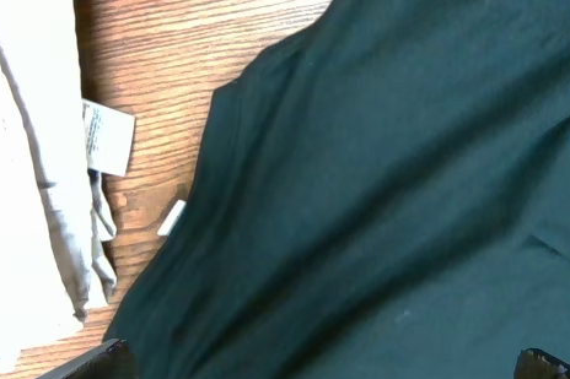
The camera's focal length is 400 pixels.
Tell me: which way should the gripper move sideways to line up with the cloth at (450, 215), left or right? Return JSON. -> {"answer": "right"}
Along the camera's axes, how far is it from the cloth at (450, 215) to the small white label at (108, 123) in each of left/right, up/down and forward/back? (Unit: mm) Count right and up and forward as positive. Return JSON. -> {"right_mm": -206, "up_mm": 53, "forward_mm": -26}
